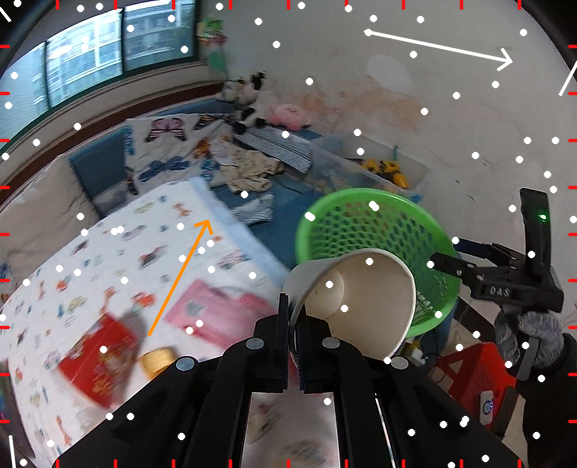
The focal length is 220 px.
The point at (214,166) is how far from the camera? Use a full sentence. The point at (214,166) appears at a camera distance of 0.969m.
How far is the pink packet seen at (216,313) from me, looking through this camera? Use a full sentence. The photo places the pink packet seen at (216,313) at a depth of 0.230m.
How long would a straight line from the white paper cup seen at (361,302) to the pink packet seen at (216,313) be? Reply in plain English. Straight-line distance, the white paper cup seen at (361,302) to the pink packet seen at (216,313): 0.159m.
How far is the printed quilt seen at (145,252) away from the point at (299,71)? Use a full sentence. The vector from the printed quilt seen at (145,252) to the point at (299,71) has a length of 1.134m.
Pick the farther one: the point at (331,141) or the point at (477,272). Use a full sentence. Checking the point at (331,141) against the point at (477,272), the farther from the camera turns out to be the point at (331,141).
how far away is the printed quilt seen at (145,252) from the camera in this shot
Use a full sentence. In this image, the depth of the printed quilt seen at (145,252) is roughly 0.320m.
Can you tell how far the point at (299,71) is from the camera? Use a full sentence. The range from the camera to the point at (299,71) is 0.902m.
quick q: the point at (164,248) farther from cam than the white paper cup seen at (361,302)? Yep.
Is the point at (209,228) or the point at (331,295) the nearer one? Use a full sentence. Between the point at (209,228) and the point at (331,295), the one closer to the camera is the point at (331,295).
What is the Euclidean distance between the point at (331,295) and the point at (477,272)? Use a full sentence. The estimated distance from the point at (477,272) to the point at (331,295) is 0.138m.
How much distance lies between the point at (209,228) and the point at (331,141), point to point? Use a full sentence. The straight-line distance between the point at (209,228) and the point at (331,141) is 0.738m.
